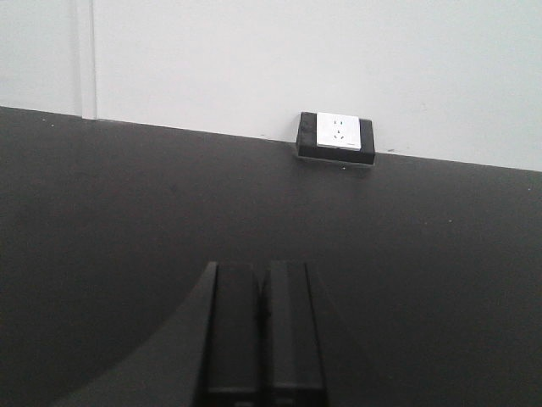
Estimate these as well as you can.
Question: From this vantage point, how far off is the point at (299, 70) in millimetres?
Answer: It's 817 mm away.

Question: quick q: the point at (520, 81) under 1100 mm from the cam? Return a boolean.
Answer: true

Question: How far back from the lens is the point at (399, 26) in millimetres?
Answer: That's 779 mm.

Question: Would you say the point at (527, 184) sits under 490 mm away from the camera? Return a boolean.
Answer: false

Question: What's the camera depth reading for the point at (346, 56) in millimetres?
Answer: About 803 mm.

